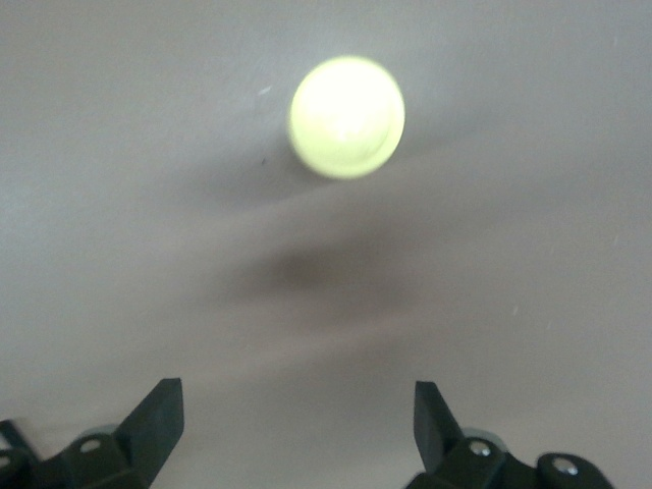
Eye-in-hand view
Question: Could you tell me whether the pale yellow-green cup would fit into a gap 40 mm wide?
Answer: no

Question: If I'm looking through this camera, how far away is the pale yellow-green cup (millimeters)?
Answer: 189

